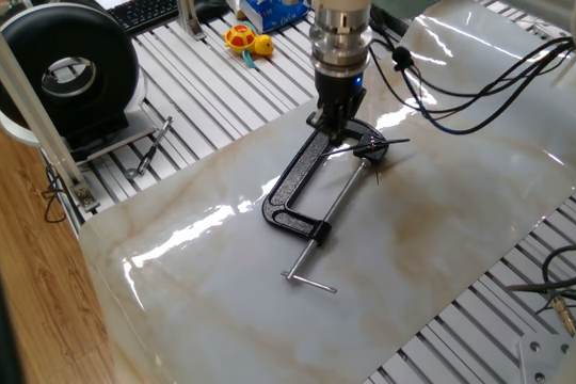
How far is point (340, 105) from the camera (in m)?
0.76
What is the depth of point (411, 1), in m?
0.51
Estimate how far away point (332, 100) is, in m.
0.75
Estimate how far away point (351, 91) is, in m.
0.73
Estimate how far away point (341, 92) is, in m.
0.72
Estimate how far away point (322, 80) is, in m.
0.72
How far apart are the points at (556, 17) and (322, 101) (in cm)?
37.9
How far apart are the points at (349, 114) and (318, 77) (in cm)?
10.0
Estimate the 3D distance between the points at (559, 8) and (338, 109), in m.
0.39
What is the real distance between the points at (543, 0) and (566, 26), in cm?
3.1
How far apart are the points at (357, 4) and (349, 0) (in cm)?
1.4
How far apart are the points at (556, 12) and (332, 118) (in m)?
0.41
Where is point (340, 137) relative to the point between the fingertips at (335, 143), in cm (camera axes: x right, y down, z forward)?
0.9, -0.9, -1.9
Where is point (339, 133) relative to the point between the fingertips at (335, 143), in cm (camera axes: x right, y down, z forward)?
0.7, -1.3, -3.0
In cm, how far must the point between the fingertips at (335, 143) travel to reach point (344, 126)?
4.5
